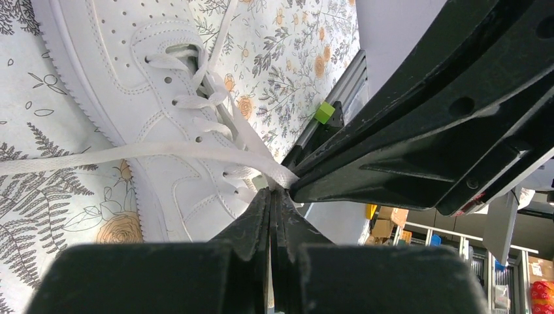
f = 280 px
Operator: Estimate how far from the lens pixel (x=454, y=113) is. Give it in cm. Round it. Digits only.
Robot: 11
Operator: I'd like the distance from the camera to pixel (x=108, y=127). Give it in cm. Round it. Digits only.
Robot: 18
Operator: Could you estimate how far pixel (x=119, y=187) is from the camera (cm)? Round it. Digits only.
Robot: 22
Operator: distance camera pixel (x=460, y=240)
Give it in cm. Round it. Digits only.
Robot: 413
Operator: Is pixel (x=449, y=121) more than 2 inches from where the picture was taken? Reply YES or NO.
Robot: YES
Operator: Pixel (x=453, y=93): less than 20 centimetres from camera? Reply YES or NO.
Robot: YES
